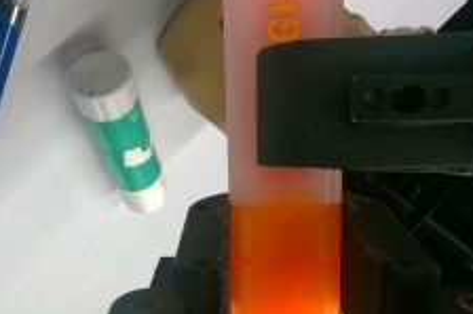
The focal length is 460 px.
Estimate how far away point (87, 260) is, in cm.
28.3
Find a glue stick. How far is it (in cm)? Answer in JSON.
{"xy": [98, 74], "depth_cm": 17.4}
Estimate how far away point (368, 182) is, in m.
2.073
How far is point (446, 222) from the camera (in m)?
2.095
